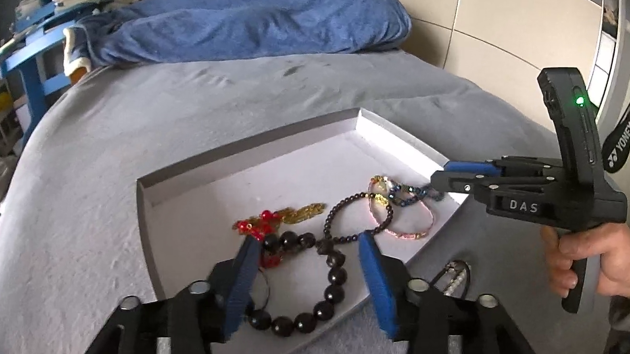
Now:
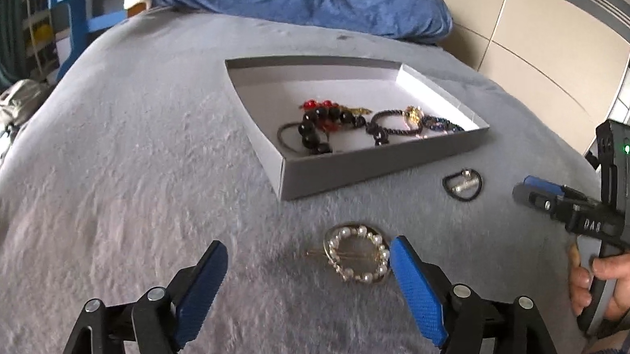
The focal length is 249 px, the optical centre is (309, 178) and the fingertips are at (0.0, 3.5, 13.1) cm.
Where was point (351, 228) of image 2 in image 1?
out of view
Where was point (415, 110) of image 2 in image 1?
[381, 181]
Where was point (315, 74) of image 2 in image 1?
[250, 159]
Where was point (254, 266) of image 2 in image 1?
out of view
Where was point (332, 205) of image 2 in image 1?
out of view
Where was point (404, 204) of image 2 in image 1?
out of view
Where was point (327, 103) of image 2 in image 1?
[264, 221]
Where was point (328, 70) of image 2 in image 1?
[268, 148]
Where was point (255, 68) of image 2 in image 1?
[177, 176]
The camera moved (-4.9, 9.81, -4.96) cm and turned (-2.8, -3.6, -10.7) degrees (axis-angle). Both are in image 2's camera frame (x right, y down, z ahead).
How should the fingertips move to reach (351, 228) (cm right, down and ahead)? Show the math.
Same point in image 1: out of view, so can't triangulate
Depth ≈ 15.8 cm
Right of the camera = (x - centre x) * depth / focal length = (351 - 309) * 15.8 / 249 = 2.7 cm
Down from the camera = (y - centre y) * depth / focal length = (228 - 178) * 15.8 / 249 = 3.2 cm
From the fingertips = (right, down, depth) - fingertips = (2.7, 3.2, 15.8) - (0.0, 3.5, 13.1) = (2.7, -0.3, 2.7) cm
Would the fingertips close on that exact spot? no
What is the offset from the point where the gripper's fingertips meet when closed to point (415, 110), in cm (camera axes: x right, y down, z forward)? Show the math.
Same point in image 1: (381, 181)
Lens distortion: too large to triangulate
Depth ≈ 30.5 cm
Right of the camera ≈ 14.2 cm
Down from the camera ≈ -9.1 cm
From the fingertips = (right, down, depth) - fingertips = (14.2, -9.1, 30.5) - (0.0, 3.5, 13.1) = (14.2, -12.6, 17.4) cm
Would the fingertips close on that exact spot? no
